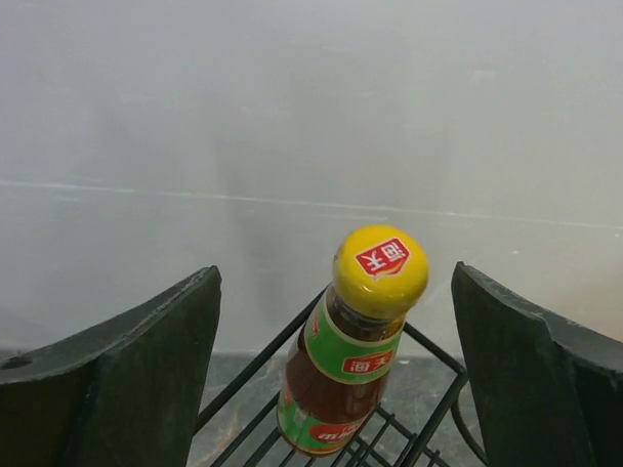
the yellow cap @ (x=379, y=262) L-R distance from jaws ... 0.014 m to the right
